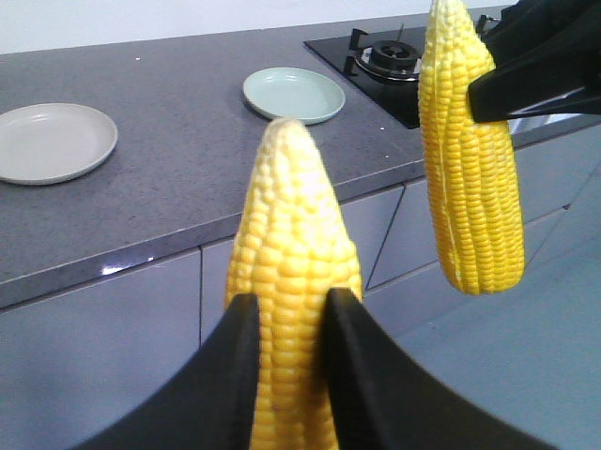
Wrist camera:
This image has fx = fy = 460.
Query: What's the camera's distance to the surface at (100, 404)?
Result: Estimated at 85.0 cm.
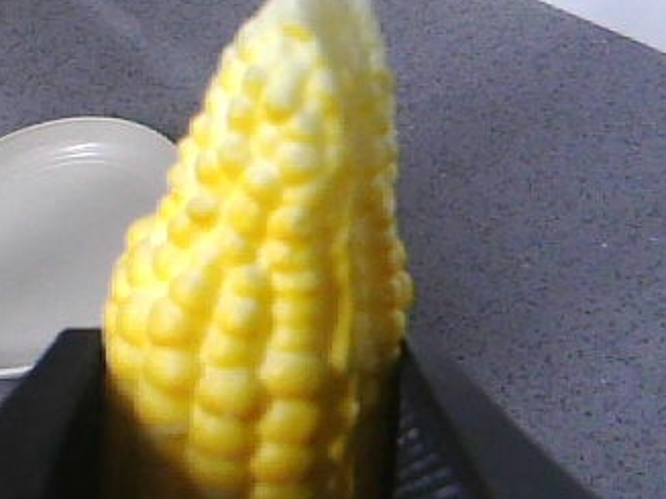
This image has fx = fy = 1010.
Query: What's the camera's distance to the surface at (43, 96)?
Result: Estimated at 73.6 cm.
